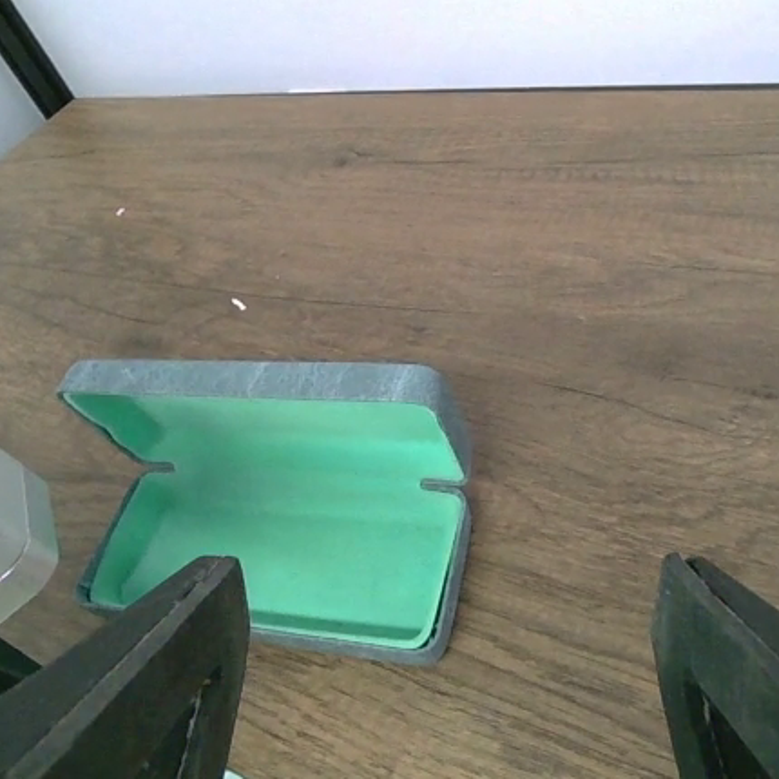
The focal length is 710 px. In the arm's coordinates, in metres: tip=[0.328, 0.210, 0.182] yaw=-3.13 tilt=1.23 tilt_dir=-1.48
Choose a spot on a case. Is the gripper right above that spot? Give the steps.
Case: at (319, 471)
Where the gripper would land: below the picture
Error right in the picture ~ -0.091 m
Error up in the picture ~ 0.133 m
Picture right, in the arm's axes = (cos(yaw), sin(yaw)) = (cos(-3.13), sin(-3.13)) = (-1.000, -0.012)
Picture up, in the arm's axes = (-sin(yaw), cos(yaw)) = (0.012, -1.000)
Move = error right * picture right + error up * picture up = -0.091 * (-1.000, -0.012) + 0.133 * (0.012, -1.000) = (0.093, -0.132) m
Goal = tip + move = (0.328, 0.210) + (0.093, -0.132) = (0.421, 0.078) m
Length of the move = sqrt(0.093**2 + (-0.132)**2) = 0.161 m
Lined up (within 0.02 m)? 0.161 >= 0.02, so no
